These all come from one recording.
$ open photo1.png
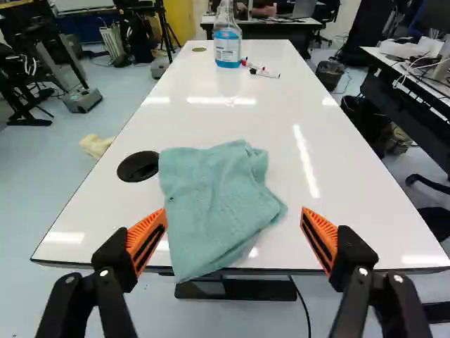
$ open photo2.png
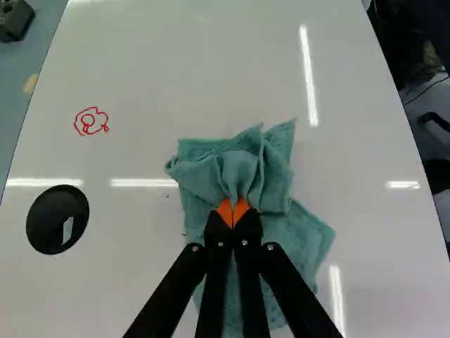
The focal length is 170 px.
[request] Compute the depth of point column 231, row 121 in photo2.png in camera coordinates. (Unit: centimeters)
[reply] 24.8 cm.
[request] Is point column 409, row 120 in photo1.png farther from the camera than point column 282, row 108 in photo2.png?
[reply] Yes.
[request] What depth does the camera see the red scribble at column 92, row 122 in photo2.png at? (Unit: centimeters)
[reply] 25.1 cm.
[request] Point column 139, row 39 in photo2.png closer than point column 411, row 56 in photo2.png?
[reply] Yes.
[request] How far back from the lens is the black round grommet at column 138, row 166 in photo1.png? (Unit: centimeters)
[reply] 34.2 cm.
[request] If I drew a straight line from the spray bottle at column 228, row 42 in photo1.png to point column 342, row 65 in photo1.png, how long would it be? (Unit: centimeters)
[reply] 180.2 cm.
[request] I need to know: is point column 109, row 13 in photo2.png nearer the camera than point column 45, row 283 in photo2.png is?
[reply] No.
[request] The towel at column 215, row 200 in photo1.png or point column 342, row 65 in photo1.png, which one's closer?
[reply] The towel at column 215, row 200 in photo1.png.
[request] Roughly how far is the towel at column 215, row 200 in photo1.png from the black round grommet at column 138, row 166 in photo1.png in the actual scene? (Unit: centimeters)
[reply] 19.8 cm.
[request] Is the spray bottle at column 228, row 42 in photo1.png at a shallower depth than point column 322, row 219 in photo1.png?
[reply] No.
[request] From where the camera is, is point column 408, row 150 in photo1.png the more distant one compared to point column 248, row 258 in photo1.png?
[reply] Yes.
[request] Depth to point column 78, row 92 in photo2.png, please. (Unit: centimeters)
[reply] 26.4 cm.
